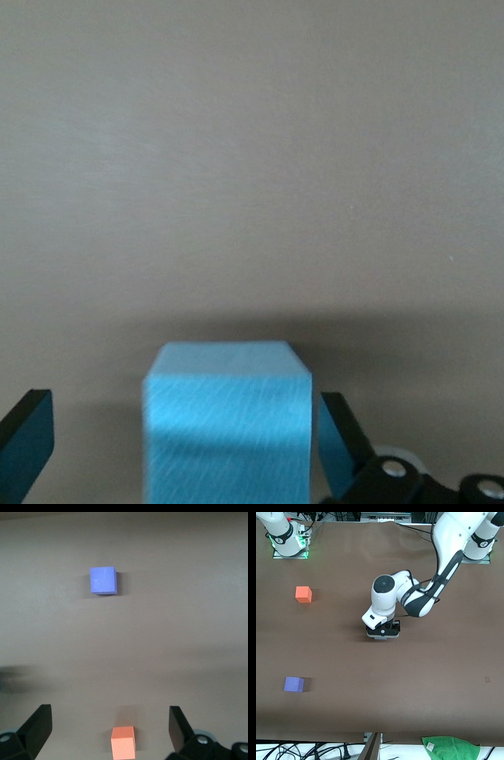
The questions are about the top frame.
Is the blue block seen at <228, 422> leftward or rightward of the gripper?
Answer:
right
